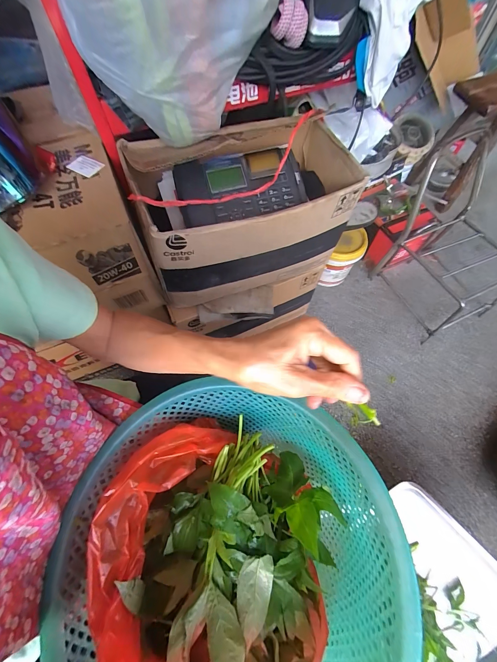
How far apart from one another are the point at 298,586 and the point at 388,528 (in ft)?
0.450

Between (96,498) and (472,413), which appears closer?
(96,498)

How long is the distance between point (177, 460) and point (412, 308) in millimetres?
876

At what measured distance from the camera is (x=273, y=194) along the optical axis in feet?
1.708

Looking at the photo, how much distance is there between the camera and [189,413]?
0.382 m

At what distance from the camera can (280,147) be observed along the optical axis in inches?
21.72

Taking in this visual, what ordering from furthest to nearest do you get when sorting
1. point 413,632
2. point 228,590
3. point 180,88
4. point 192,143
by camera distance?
1. point 192,143
2. point 180,88
3. point 228,590
4. point 413,632

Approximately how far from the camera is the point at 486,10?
0.840 m

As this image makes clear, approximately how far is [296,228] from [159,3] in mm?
328

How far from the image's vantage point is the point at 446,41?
70.8 cm

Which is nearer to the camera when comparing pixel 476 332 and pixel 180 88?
pixel 180 88

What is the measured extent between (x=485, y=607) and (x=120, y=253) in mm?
865

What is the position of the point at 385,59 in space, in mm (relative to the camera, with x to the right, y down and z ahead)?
(243, -484, 484)

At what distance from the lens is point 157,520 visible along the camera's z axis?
32.8 centimetres

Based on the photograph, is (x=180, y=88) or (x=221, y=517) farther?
(x=180, y=88)

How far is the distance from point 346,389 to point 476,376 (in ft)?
2.724

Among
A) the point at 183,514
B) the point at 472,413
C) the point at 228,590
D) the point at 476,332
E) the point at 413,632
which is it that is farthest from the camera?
the point at 476,332

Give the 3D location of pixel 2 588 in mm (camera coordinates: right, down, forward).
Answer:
(-191, 200, 211)

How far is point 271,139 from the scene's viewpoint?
547 mm

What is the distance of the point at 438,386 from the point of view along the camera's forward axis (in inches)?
30.95

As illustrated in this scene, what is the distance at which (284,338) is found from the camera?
22.4 centimetres

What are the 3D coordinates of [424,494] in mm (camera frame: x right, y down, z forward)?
(342, 319, 528)

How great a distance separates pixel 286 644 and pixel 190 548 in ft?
0.461
